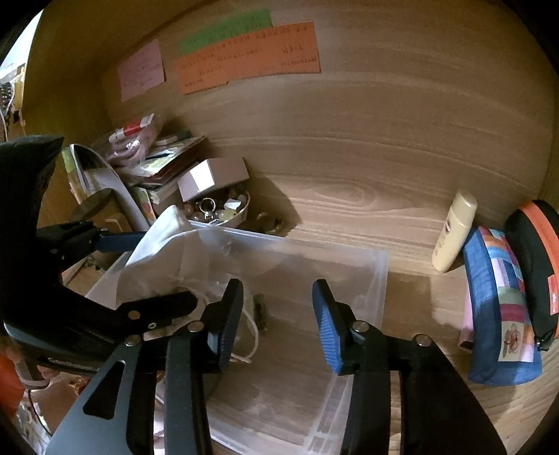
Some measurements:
Tell me how far into the scene the spot at (342, 145) sits, measured from the camera. -> around 0.225 meters
Tell me how far into the scene the spot at (407, 312) sits, measured from the camera. -> around 0.186 meters
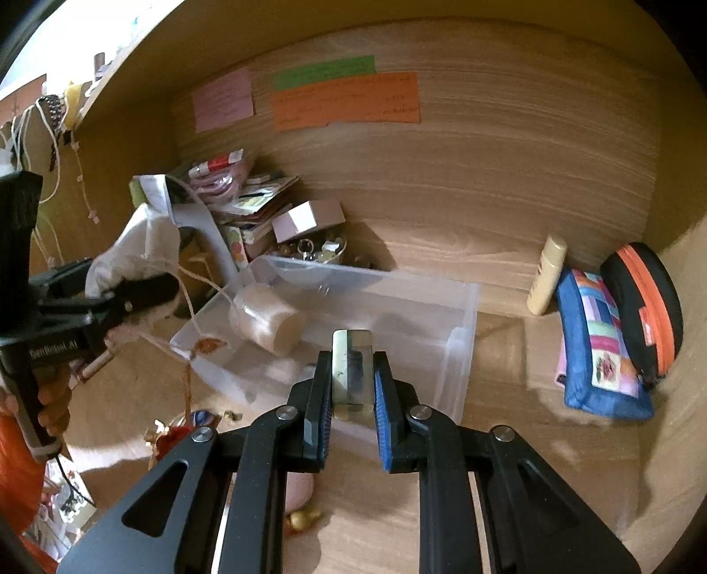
Tell me how far into the scene the spot at (472, 127) sits, measured from the camera. -> around 0.238 meters
Tell me how far into the scene the spot at (361, 342) sits, measured from the camera. -> around 0.113 meters
